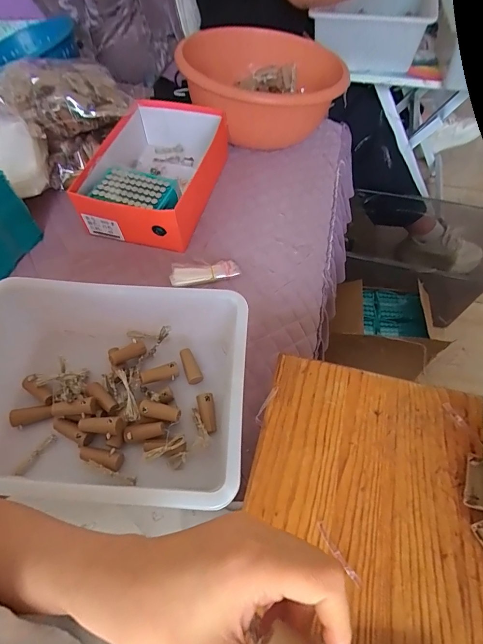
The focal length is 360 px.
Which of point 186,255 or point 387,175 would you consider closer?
point 186,255

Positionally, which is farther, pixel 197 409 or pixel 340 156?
pixel 340 156

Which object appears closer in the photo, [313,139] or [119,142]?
[119,142]

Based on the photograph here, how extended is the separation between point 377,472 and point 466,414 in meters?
0.122

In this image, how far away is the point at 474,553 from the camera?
0.322 metres

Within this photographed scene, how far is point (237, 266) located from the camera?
0.609 metres

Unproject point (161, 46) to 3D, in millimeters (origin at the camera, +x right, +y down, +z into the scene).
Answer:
(-223, -770, 1013)

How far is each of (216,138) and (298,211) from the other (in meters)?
0.201

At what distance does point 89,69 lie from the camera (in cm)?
70.9

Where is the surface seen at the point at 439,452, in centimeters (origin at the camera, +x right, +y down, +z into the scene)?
(20.3, 13.4, 37.1)

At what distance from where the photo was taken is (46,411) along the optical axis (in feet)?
1.544

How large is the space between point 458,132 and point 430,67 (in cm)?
60.0

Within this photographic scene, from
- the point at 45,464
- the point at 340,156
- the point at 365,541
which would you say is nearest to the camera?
the point at 365,541

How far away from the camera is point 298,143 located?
0.816 metres

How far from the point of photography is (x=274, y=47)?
819mm

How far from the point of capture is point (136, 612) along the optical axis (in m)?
0.164

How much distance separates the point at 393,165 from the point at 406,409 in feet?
2.727

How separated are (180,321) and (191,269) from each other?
0.119 meters

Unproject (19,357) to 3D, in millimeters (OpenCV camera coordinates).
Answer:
(-301, 47, 492)

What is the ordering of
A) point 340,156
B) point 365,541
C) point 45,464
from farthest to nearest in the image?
point 340,156, point 45,464, point 365,541

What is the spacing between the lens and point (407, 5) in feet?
3.175

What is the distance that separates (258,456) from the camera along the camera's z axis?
377mm

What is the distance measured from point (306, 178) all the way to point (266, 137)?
0.388 feet
